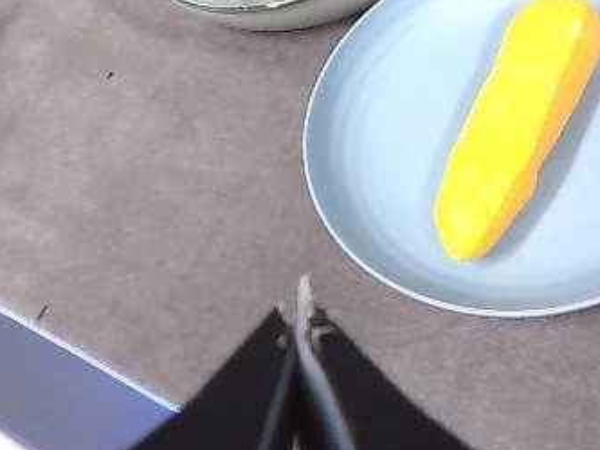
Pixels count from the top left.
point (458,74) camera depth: 0.407 metres
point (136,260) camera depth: 0.432 metres
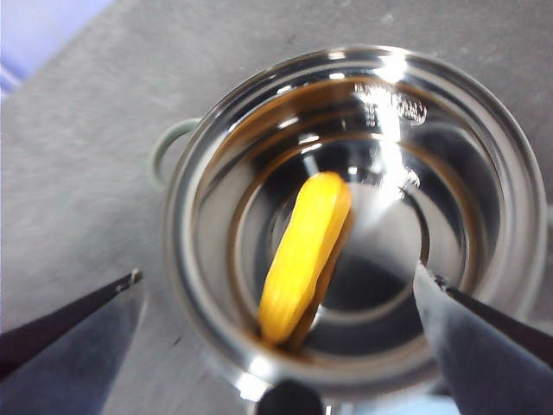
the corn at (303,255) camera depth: 0.291 metres
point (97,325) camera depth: 0.099 metres
